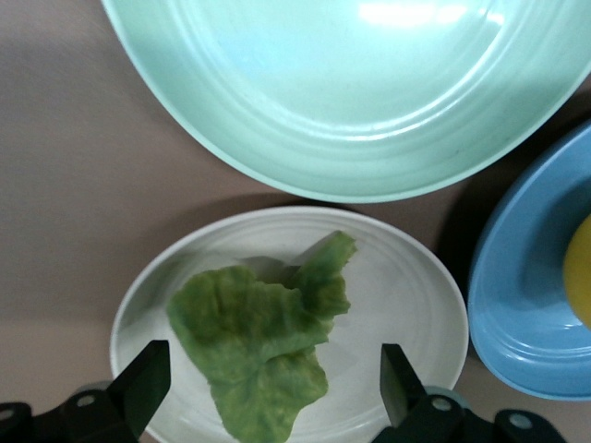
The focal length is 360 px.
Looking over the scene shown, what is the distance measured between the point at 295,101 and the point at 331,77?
0.73 inches

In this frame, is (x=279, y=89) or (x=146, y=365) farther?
(x=279, y=89)

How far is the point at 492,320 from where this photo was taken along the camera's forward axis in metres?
0.213

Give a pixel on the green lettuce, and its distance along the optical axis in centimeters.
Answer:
(262, 341), 17.4 centimeters

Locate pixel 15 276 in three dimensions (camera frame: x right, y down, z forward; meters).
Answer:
(-0.151, 0.027, 0.189)

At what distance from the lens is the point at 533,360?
0.231 meters

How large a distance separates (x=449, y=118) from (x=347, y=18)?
0.210 ft

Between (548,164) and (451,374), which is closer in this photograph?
(548,164)

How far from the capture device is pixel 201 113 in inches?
5.57

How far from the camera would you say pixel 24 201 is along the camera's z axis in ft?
0.567

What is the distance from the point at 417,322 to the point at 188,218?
5.72 inches

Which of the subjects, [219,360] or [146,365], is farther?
[219,360]

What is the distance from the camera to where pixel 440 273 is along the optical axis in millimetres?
181

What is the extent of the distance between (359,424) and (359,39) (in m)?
0.236

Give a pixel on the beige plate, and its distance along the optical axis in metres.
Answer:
(406, 286), 0.204 metres

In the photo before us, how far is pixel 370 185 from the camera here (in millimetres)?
163

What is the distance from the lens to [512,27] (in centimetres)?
15.3

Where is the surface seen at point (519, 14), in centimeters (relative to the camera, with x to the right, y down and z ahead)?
(9.4, -9.0, 15.1)

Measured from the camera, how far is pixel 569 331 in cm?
23.0
